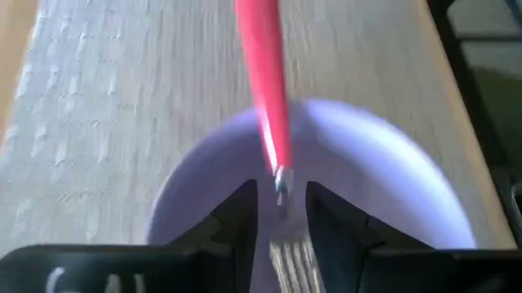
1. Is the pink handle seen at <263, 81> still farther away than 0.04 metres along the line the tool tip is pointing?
No.
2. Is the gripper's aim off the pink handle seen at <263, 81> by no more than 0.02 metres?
No.
